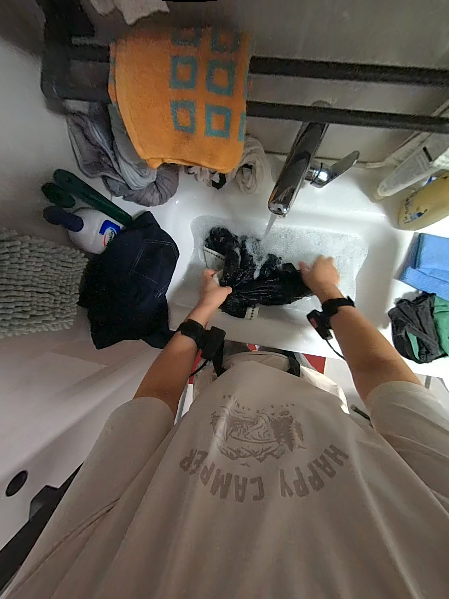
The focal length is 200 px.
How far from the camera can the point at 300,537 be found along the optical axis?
15.5 cm

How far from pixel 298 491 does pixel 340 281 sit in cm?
50.9

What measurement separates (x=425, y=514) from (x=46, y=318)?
1.667ft

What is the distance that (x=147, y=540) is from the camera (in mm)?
150

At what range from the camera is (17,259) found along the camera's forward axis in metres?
0.29

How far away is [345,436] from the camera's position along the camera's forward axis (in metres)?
0.22

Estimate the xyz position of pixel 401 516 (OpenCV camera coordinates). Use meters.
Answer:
(0.136, 0.166, 0.154)

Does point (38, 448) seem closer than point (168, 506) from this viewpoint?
No

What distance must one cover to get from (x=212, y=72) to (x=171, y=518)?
44.7 cm

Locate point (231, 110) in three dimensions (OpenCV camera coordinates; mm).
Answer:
(9, -236, 253)

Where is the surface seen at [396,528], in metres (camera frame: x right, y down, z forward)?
(0.128, 0.170, 0.150)

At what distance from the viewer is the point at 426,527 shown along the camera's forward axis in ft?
0.48

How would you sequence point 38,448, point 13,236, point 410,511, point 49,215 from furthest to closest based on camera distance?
1. point 38,448
2. point 49,215
3. point 13,236
4. point 410,511

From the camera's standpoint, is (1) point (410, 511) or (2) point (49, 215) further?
(2) point (49, 215)

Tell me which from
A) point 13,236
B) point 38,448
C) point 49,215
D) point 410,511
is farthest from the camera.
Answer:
point 38,448

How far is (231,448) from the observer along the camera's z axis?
0.22m

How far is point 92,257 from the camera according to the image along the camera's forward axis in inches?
17.42

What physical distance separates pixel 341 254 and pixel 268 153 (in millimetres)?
320

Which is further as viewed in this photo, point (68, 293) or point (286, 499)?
point (68, 293)

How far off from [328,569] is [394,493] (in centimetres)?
7.9

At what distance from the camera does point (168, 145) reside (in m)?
0.30

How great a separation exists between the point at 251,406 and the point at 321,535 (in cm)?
13.7

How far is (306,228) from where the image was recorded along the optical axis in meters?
0.56
